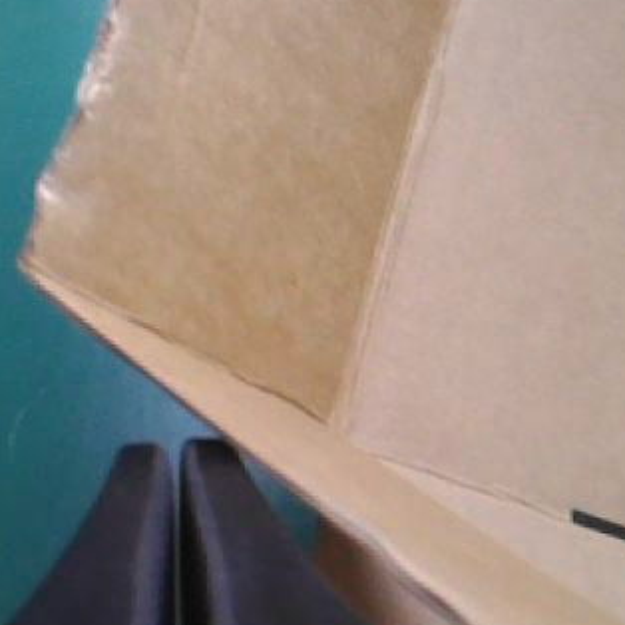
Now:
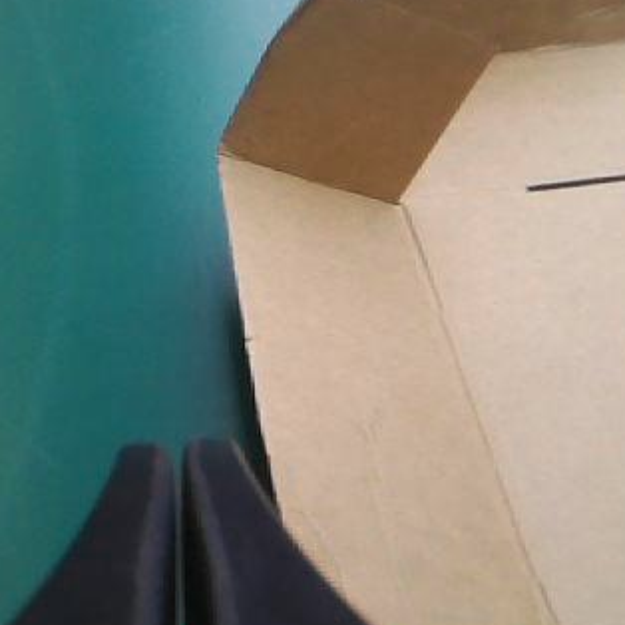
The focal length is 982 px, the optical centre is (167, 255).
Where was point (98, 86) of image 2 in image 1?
out of view
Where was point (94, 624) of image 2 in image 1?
on the gripper
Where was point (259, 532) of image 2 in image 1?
on the gripper
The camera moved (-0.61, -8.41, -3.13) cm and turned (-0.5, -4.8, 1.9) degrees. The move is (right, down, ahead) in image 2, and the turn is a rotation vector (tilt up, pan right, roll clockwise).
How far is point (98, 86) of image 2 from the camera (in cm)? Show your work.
Same point in image 1: out of view, so can't triangulate
Estimated depth ≈ 51.7 cm
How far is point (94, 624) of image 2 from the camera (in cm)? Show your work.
Same point in image 1: it moves with the camera, so can't triangulate
Estimated depth ≈ 7.8 cm
